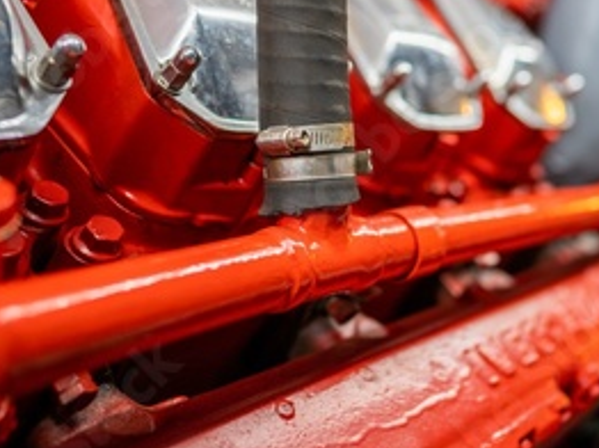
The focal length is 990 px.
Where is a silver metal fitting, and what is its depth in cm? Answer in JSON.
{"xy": [305, 140], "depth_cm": 59.5}
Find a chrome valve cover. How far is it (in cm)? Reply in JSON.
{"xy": [181, 8], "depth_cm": 64.1}
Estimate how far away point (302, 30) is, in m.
0.601
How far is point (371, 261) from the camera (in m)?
0.626
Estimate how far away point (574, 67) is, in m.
1.051
